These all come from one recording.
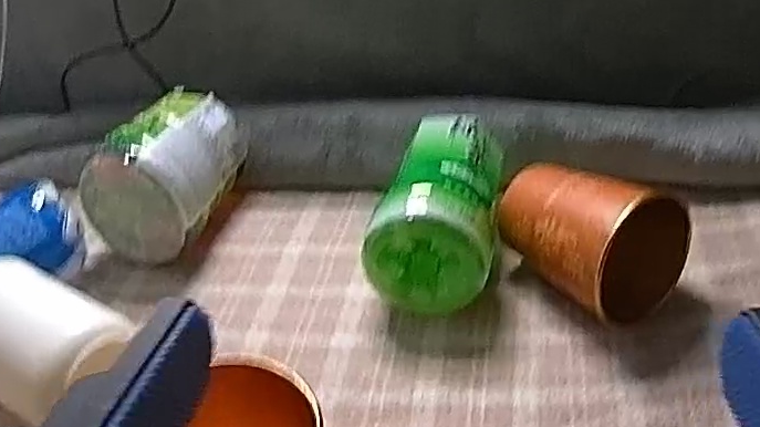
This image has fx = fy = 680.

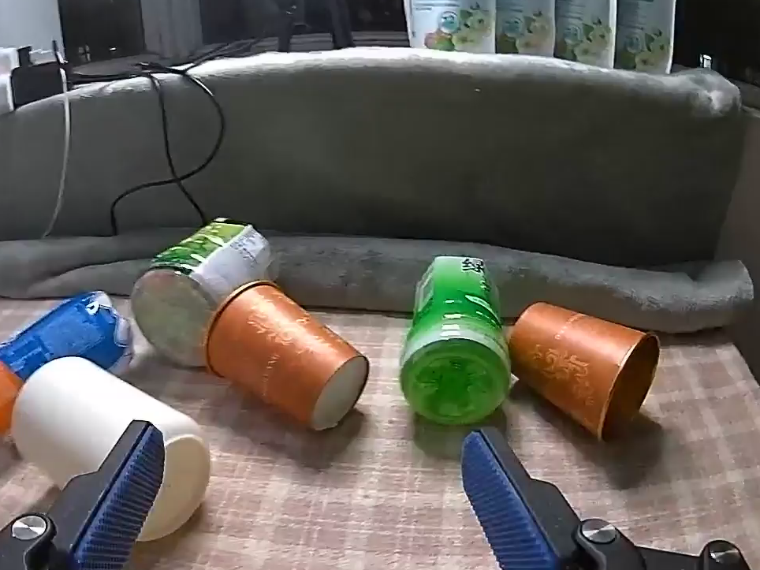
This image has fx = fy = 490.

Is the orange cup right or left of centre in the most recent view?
right

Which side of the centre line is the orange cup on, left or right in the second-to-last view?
right

